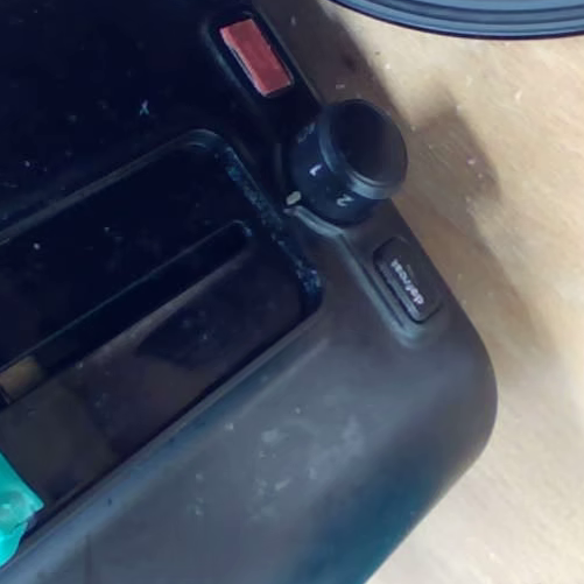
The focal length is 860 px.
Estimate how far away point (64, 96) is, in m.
0.217
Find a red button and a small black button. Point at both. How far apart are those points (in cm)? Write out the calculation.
Red button: pixel (244, 36), depth ~ 24.8 cm
Small black button: pixel (415, 296), depth ~ 25.6 cm
Offset across the image ~ 8.8 cm
Depth offset = 25.6 - 24.8 = 0.8 cm
Total distance = sqrt(offset across the image**2 + depth offset**2) = sqrt(8.8**2 + 0.8**2) = 8.8 cm
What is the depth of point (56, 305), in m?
0.200
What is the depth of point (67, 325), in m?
0.200
